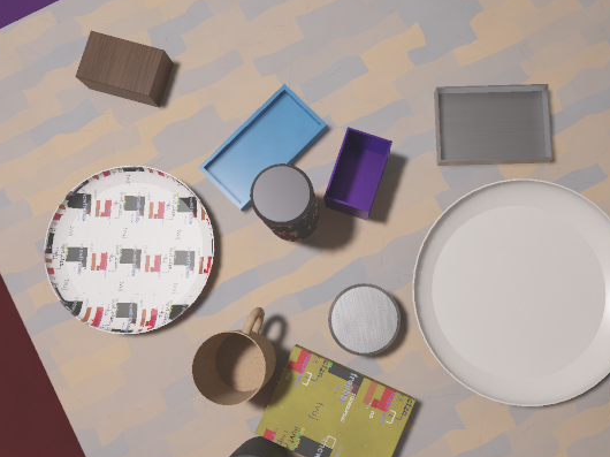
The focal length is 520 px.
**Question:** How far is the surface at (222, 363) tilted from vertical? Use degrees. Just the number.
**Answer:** 89

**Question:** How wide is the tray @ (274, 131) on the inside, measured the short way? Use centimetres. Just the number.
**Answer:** 6.5

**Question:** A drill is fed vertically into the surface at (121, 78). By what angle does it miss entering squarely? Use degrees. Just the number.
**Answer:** 0

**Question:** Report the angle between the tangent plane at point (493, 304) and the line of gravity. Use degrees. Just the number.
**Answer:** 90

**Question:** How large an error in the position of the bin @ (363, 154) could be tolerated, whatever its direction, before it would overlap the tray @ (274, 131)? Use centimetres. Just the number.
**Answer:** 3.2

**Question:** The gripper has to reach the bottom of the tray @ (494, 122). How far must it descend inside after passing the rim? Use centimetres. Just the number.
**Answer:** 1.6

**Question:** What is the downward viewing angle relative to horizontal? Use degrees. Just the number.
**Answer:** 79

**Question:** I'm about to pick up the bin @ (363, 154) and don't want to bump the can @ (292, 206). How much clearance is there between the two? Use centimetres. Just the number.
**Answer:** 0.8

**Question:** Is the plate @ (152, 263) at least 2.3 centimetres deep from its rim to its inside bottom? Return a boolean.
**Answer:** False

